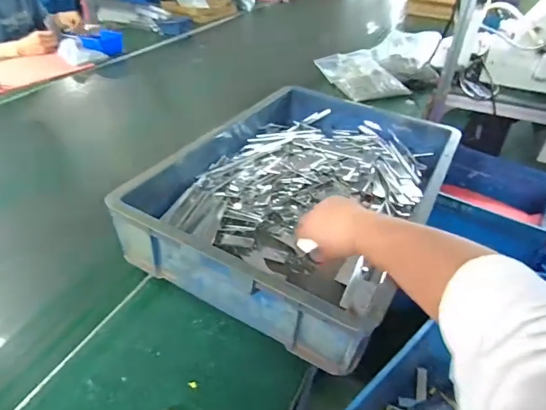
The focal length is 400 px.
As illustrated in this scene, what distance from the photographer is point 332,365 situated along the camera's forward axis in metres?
0.522

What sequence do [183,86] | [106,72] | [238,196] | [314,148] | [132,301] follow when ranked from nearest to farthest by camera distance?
[132,301]
[238,196]
[314,148]
[106,72]
[183,86]

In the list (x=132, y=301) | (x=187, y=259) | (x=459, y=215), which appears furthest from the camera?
(x=459, y=215)

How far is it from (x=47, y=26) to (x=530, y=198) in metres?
1.851

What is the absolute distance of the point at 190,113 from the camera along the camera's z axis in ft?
6.453

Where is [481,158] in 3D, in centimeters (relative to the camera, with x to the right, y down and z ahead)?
(76.6, -17.1, 149.0)

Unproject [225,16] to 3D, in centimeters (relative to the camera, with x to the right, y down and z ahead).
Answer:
(-26.5, -105.9, 226.7)

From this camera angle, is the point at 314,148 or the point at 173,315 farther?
the point at 314,148

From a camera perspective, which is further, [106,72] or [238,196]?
[106,72]

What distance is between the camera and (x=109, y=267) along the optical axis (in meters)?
0.737

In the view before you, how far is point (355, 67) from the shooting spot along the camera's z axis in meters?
1.426

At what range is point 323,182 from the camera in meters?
0.810

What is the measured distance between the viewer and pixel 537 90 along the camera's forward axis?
135.2cm

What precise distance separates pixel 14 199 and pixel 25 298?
338mm

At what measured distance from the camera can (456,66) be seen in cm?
142.3

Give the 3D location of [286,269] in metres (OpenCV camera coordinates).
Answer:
(0.022, 0.108, 0.677)

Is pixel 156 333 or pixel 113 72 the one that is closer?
pixel 156 333

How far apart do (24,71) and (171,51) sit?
1.898 feet

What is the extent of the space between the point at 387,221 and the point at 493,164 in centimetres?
113.8

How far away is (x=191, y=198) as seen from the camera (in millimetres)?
708

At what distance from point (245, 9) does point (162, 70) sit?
3.185ft

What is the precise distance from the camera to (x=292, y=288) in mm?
489

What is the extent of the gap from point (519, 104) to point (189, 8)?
5.132 feet
